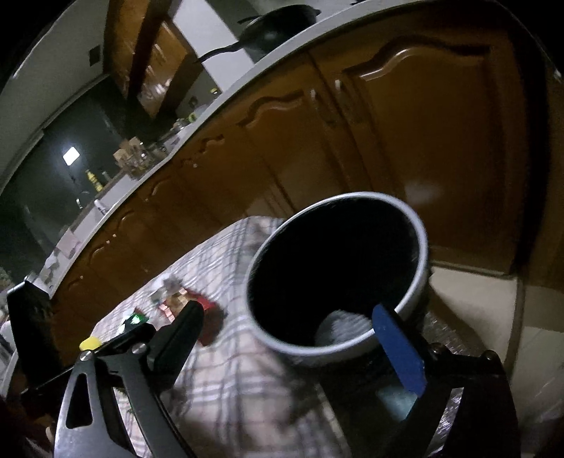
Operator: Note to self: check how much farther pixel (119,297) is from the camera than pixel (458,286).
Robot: 0.691 metres.
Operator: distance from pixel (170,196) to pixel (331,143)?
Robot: 1.323 metres.
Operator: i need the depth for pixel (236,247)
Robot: 0.373 metres.
